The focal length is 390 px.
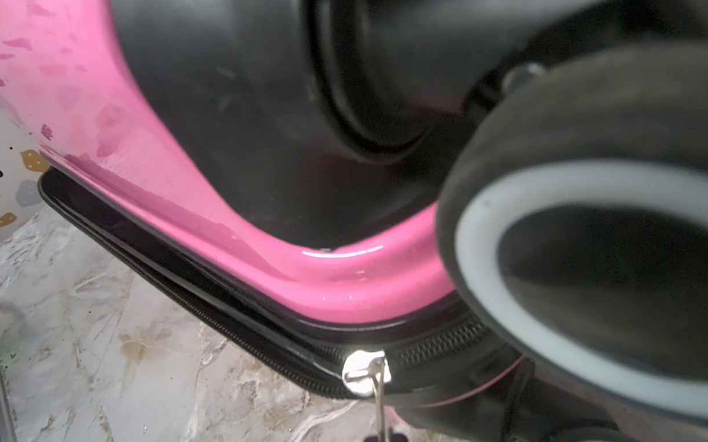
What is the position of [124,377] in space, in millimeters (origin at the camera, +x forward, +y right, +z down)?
(316, -178, 115)

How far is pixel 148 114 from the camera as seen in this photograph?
82 millimetres

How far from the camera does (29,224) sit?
0.56 meters

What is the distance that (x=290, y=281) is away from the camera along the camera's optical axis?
0.352ft

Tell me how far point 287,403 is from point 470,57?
0.24m

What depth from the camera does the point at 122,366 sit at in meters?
0.33

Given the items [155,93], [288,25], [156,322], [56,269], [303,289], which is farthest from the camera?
[56,269]

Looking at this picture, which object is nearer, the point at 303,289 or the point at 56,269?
the point at 303,289

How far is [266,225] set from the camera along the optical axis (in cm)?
8.7

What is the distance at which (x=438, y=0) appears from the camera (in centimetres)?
5.2

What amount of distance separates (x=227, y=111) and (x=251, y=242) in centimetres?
4.3

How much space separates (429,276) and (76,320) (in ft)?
1.35

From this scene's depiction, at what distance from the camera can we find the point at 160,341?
325mm

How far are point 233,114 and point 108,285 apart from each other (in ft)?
1.33

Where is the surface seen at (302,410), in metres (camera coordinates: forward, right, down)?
(0.240, -0.031, 0.110)

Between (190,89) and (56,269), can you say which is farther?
(56,269)

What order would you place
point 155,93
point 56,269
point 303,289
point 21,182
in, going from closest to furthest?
point 155,93 < point 303,289 < point 56,269 < point 21,182

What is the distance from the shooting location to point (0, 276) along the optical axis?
49.7 cm

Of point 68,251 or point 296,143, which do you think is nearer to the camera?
point 296,143

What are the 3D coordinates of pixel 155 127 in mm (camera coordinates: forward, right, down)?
(85, -41, -18)

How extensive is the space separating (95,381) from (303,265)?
1.043 ft

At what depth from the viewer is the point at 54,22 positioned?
87 millimetres

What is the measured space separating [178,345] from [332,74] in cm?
31.1
